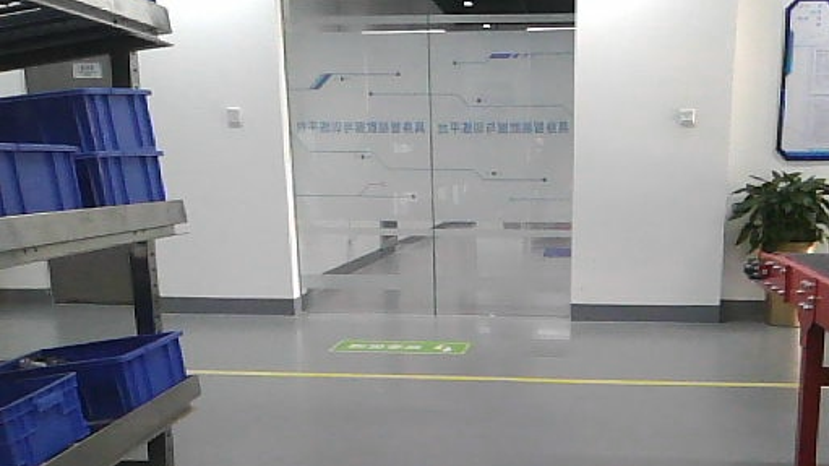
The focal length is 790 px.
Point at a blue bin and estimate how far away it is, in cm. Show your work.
Location: (36, 174)
Edge pixels: (40, 145), (40, 211)
Apparent span = 211 − 145 = 66 px
Real span ≈ 14.6 cm
Distance from the camera = focal length × real span / apparent span = 790 × 14.6 / 66 = 174.8 cm
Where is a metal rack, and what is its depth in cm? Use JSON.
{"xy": [39, 31], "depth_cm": 201.1}
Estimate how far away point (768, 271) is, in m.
2.103
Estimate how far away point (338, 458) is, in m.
2.752
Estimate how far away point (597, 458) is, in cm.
274.1
